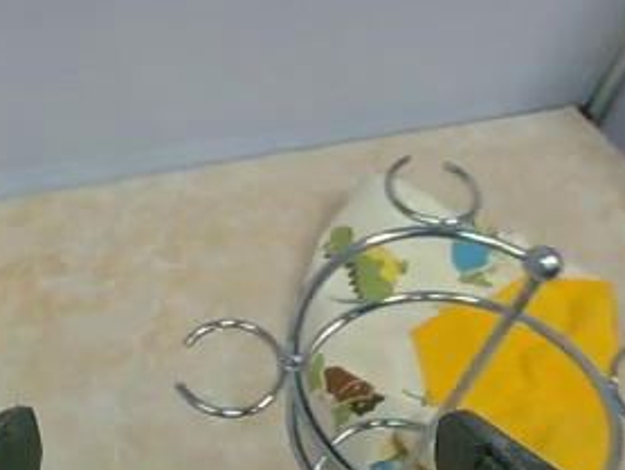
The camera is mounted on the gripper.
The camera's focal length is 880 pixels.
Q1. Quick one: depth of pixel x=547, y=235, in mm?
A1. Estimated at 855 mm.

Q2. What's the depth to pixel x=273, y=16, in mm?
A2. Roughly 755 mm.

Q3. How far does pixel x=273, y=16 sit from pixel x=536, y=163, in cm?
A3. Close to 33.9 cm.

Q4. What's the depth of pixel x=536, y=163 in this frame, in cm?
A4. The depth is 93.9 cm.

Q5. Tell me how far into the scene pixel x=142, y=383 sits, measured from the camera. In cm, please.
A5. Depth: 61.4 cm.

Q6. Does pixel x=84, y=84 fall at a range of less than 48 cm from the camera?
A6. nope

